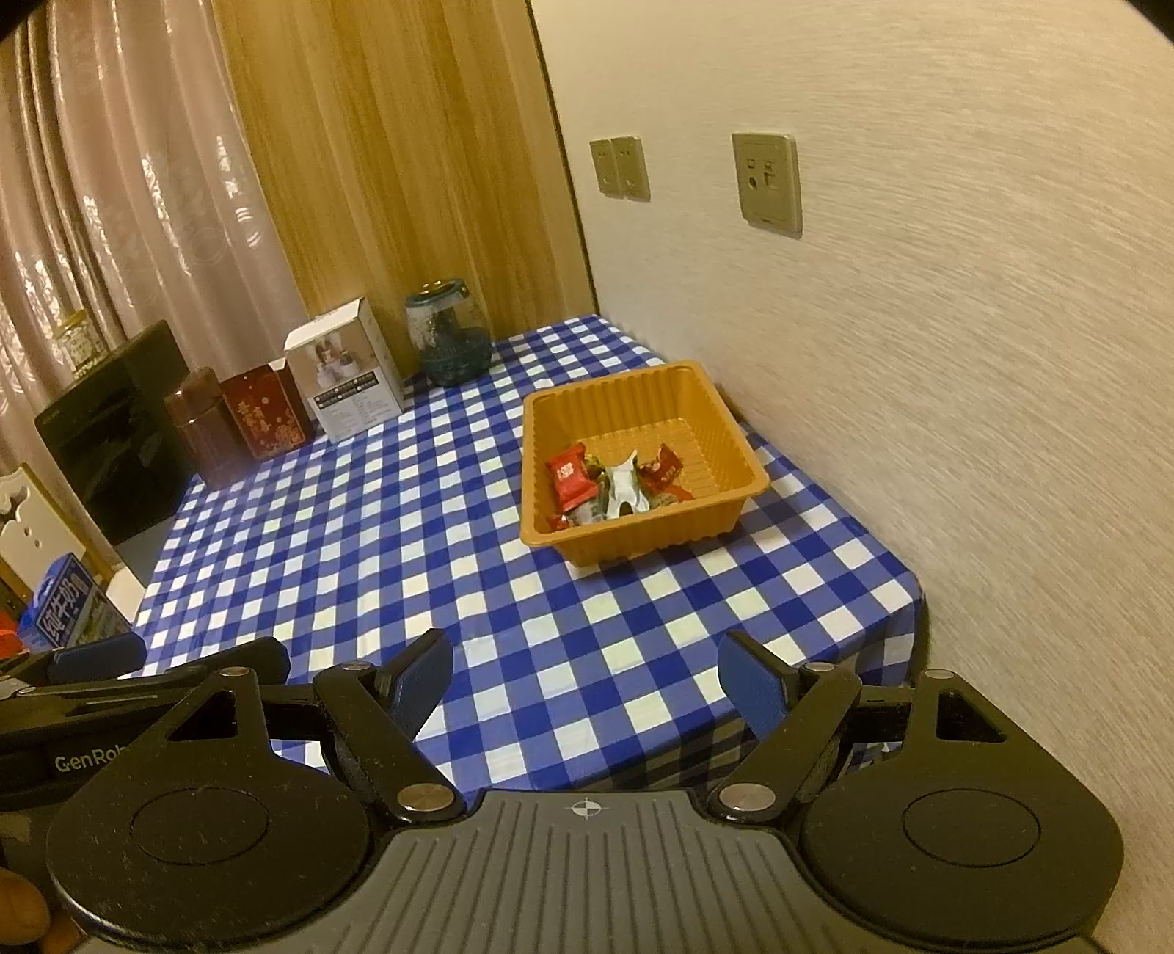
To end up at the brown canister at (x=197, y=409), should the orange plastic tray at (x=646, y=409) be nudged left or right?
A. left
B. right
A
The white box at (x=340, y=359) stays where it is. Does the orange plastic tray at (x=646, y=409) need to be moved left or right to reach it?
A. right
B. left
B
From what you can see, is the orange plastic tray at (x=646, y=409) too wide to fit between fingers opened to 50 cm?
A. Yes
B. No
B
